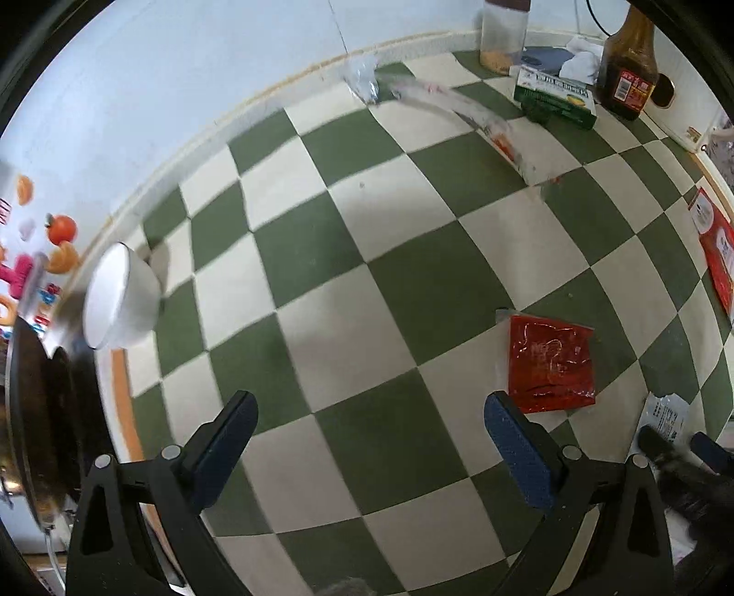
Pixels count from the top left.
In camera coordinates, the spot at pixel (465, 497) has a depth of 154 millimetres.
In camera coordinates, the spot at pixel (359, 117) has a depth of 252 millimetres.
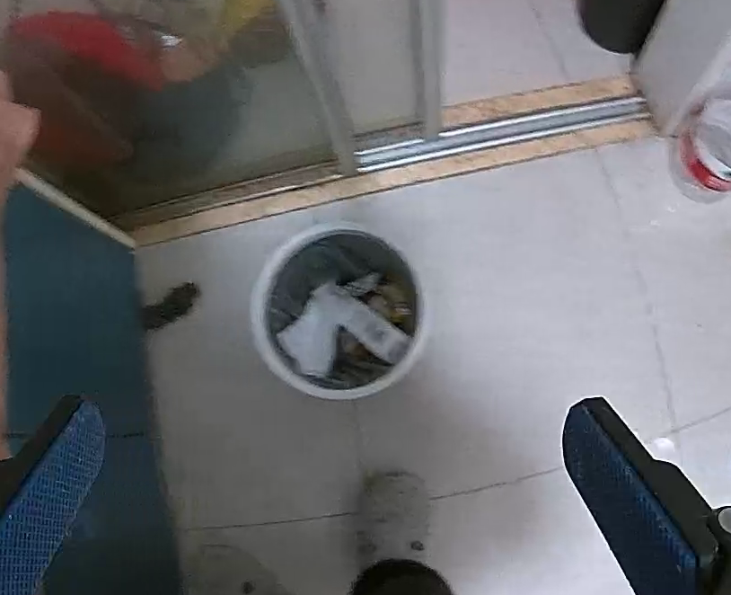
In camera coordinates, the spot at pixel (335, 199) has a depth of 1084 millimetres.
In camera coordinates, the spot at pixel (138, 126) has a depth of 807 millimetres.
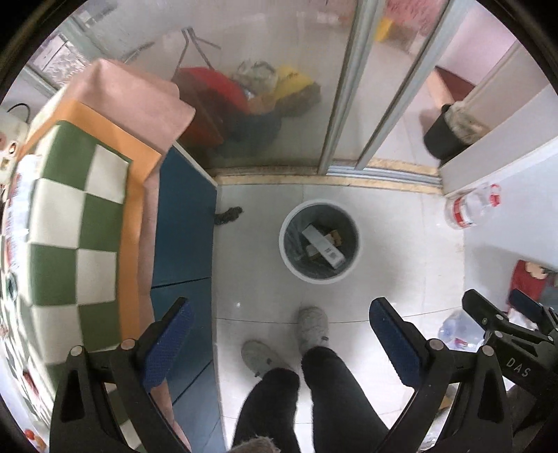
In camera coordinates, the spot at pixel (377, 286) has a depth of 846 millimetres.
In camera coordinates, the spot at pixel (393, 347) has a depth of 81 millimetres.
